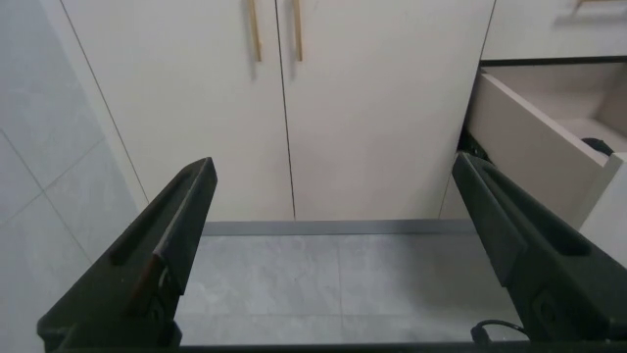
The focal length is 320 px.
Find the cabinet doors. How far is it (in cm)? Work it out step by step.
Pixel: (381, 98)
Endpoints: (286, 110), (464, 110)
Apparent size = 464 - 286 = 178 px
Real size ≈ 41.8 cm
Depth = focal length · real size / apparent size = 320 · 41.8 / 178 = 75.1 cm
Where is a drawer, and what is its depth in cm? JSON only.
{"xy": [534, 124], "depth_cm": 53.7}
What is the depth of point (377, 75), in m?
0.692
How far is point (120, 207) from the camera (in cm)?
82.0
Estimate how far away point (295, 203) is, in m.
0.920
